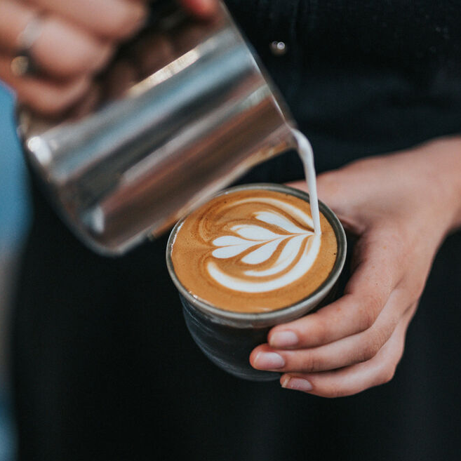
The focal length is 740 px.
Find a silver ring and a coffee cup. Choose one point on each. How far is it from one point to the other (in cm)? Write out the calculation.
Silver ring: at (26, 48), depth: about 30.2 cm
Coffee cup: at (252, 269), depth: about 42.2 cm
Difference across the image: about 13.0 cm
Depth difference = 42.2 - 30.2 = 12.0 cm
Straight-line distance = sqrt(difference across the image^2 + depth difference^2) = sqrt(13.0^2 + 12.0^2) = 17.7 cm
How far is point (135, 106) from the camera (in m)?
0.333
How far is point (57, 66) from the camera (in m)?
0.299
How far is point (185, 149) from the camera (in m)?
0.346
